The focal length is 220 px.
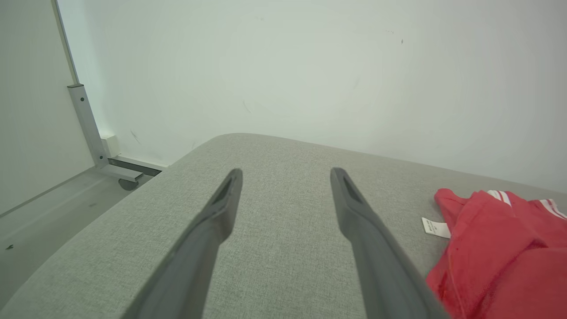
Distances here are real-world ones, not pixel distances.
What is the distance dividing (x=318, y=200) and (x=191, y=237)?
0.246 meters

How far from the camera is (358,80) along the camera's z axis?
558 mm

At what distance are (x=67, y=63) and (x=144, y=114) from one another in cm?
25.4

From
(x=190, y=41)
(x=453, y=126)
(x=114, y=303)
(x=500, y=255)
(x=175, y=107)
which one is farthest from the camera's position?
(x=175, y=107)

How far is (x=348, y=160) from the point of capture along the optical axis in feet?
1.379

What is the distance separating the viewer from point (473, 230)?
236 millimetres

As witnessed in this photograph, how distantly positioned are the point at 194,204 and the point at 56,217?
0.752 meters

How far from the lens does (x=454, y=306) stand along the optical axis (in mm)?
180

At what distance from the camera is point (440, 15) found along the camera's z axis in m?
0.465

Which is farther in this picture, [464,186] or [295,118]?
[295,118]

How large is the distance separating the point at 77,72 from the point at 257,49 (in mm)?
590

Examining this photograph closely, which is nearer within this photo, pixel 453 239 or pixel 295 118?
pixel 453 239

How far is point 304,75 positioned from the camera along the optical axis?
0.583 m

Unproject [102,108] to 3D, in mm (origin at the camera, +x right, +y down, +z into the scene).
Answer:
(-676, -166, 791)

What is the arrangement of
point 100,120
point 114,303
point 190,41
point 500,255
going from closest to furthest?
point 114,303
point 500,255
point 190,41
point 100,120

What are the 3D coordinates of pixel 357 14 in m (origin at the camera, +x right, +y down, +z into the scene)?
(0.177, -0.329, 0.502)

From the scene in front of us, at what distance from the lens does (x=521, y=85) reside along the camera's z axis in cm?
48.0

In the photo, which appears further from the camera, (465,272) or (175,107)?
(175,107)

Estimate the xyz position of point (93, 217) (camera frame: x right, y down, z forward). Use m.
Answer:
(-0.623, 0.215, 0.687)

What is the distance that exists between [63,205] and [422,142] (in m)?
1.179

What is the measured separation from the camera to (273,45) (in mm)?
572

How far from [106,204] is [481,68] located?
1190 mm

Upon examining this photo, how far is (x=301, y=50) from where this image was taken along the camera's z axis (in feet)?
1.838
